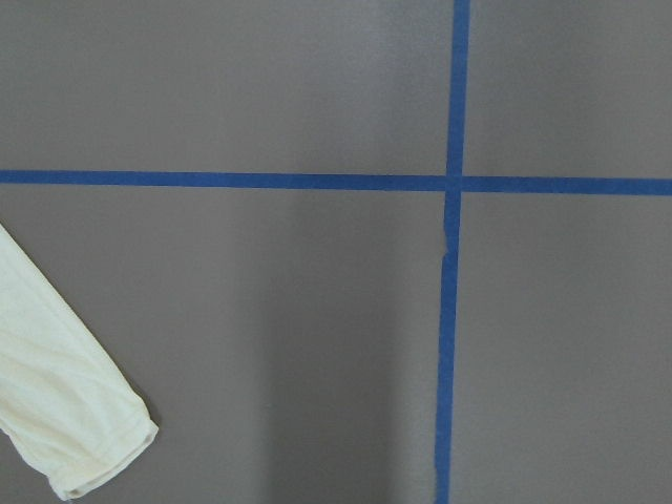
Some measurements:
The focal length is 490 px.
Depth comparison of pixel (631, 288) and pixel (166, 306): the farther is pixel (166, 306).
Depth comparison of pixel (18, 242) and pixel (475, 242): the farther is pixel (18, 242).
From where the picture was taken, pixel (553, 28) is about 29.5 centimeters away.
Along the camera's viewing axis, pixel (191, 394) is 33.5 centimeters out.
